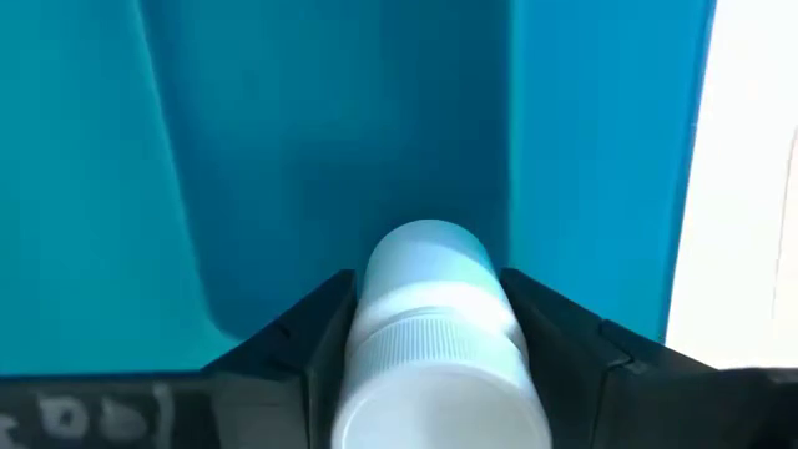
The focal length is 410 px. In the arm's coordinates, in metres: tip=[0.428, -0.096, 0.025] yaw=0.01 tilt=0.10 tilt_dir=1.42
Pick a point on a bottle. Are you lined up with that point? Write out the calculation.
Bottle: pixel (430, 337)
Spot straight below the gripper: (435, 291)
Offset right in the image ≈ -0.006 m
Offset up in the image ≈ 0.010 m, ignoring height (the point only appears below the landing spot because of the viewpoint)
Image right, in the arm's axes = (cos(yaw), sin(yaw)) = (cos(0.01), sin(0.01)) = (1.000, 0.010)
Image up, in the arm's axes = (-sin(yaw), cos(yaw)) = (-0.010, 1.000)
Move = offset right * image right + offset up * image up = -0.006 * (1.000, 0.010) + 0.010 * (-0.010, 1.000) = (-0.006, 0.010) m
New position = tip + move = (0.428, -0.096) + (-0.006, 0.010) = (0.422, -0.086) m
Distance to move = sqrt((-0.006)^2 + 0.010^2) = 0.012 m
Lined up (within 0.02 m)? 0.012 < 0.02, so yes
